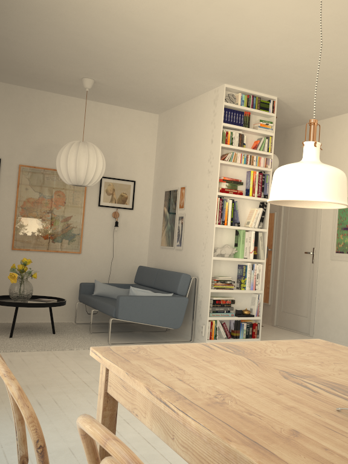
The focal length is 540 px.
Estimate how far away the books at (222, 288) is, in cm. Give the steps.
Edges: (211, 288), (234, 287)
True size: about 25.7 cm
Apparent size = sqrt((234 - 211)^2 + (288 - 287)^2) = 23 px
Distance from the camera = focal length * true size / apparent size = 540 * 25.7 / 23 = 603.4 cm
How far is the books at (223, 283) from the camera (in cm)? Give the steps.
Edges: (212, 284), (233, 283)
True size: about 23.4 cm
Apparent size = sqrt((233 - 212)^2 + (284 - 283)^2) = 21 px
Distance from the camera = focal length * true size / apparent size = 540 * 23.4 / 21 = 601.7 cm
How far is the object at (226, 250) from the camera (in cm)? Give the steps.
Edges: (214, 249), (237, 251)
True size: about 25.5 cm
Apparent size = sqrt((237 - 214)^2 + (251 - 249)^2) = 23 px
Distance from the camera = focal length * true size / apparent size = 540 * 25.5 / 23 = 598.7 cm
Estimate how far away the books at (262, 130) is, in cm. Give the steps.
Edges: (250, 129), (273, 131)
True size: about 27.2 cm
Apparent size = sqrt((273 - 250)^2 + (131 - 129)^2) = 23 px
Distance from the camera = focal length * true size / apparent size = 540 * 27.2 / 23 = 638.6 cm
